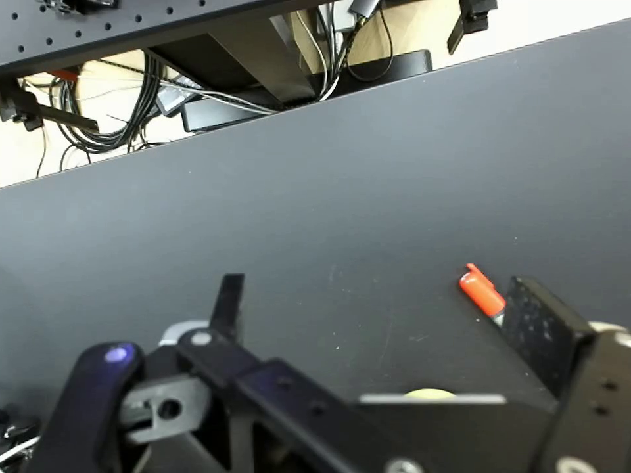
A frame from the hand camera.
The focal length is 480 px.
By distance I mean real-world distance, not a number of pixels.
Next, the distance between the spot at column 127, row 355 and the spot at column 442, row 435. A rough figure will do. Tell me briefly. ~67 mm
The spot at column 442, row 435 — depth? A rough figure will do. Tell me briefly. Close to 88 mm.
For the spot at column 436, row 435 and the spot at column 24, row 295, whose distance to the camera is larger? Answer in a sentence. The spot at column 24, row 295 is the farther one.
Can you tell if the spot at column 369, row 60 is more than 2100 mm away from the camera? no
